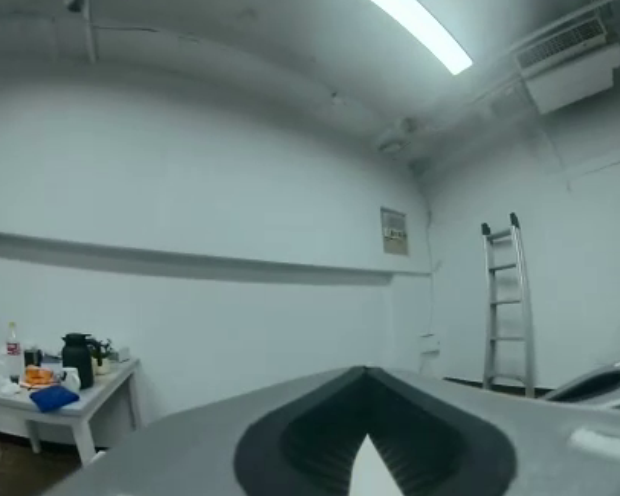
How far from the camera would you say the ladder at (504, 304) is?
about 1.56 m
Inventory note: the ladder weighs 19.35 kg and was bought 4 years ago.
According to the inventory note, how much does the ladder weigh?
The ladder weighs 19.35 kg.
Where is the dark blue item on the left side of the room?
The dark blue item is on the white table, near its front edge.
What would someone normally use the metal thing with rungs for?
Climbing to reach high places
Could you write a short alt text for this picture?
A wide-angle view of a plain white room with a cluttered table on the left and a ladder against the wall on the right.
